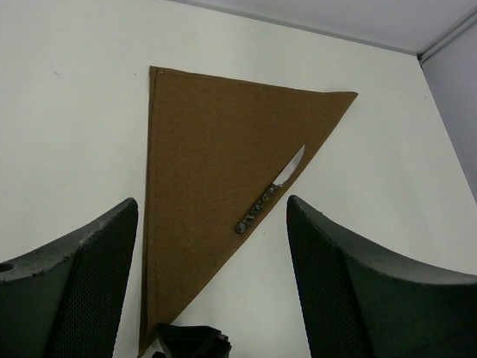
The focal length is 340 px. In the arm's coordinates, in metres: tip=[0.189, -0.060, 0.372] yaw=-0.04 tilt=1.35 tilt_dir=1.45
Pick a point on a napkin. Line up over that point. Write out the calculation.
Napkin: at (209, 156)
Spot straight below the gripper: (125, 283)
Error right in the image: about 0.119 m
Error up in the image: about 0.211 m
Image right, in the arm's axes = (cos(yaw), sin(yaw)) = (cos(-0.04), sin(-0.04)) = (0.999, -0.040)
Image up, in the arm's axes = (-sin(yaw), cos(yaw)) = (0.040, 0.999)
Move = error right * image right + error up * image up = 0.119 * (0.999, -0.040) + 0.211 * (0.040, 0.999) = (0.127, 0.206) m
Goal = tip + move = (0.189, -0.060) + (0.127, 0.206) = (0.316, 0.146) m
Length of the move = sqrt(0.127^2 + 0.206^2) = 0.242 m
Lined up before the move (within 0.02 m)? 0.242 >= 0.02, so no
